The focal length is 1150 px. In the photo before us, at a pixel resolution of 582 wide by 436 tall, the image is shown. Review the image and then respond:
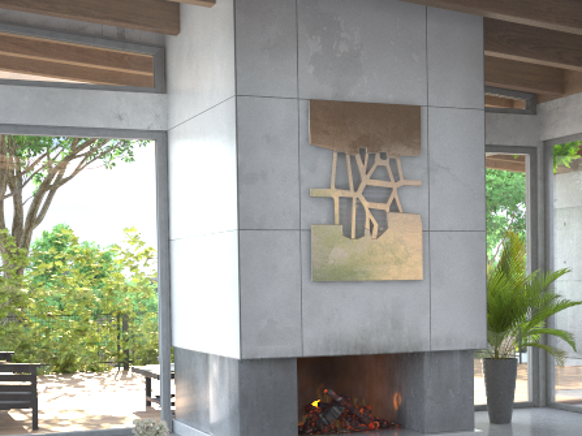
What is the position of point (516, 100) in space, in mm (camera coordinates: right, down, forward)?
(2297, -1197, 11749)

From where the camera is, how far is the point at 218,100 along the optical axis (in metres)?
8.96

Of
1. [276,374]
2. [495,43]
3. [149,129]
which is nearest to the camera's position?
[276,374]

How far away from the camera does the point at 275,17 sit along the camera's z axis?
8659mm

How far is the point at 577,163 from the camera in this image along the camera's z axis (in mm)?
11173

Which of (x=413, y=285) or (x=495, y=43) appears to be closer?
(x=413, y=285)

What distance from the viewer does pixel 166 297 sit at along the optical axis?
10418 millimetres

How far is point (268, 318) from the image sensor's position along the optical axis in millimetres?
8514

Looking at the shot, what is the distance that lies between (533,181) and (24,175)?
4.98 m

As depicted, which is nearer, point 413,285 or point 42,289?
point 413,285

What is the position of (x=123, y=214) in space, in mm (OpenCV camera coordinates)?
(-1458, -23, 10382)

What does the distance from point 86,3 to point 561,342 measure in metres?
5.51

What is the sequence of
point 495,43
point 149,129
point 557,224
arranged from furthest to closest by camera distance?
point 557,224
point 149,129
point 495,43

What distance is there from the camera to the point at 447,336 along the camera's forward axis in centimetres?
898

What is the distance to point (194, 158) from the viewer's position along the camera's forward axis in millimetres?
9621

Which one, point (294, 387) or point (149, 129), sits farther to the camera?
point (149, 129)

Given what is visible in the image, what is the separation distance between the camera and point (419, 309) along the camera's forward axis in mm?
8916

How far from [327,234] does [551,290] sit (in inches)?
122

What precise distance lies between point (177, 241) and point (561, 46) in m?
3.74

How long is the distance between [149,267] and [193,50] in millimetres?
2015

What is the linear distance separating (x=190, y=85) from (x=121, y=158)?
1103mm

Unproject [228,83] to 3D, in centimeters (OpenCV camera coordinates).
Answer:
(-45, -98, 869)

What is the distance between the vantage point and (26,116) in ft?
33.2
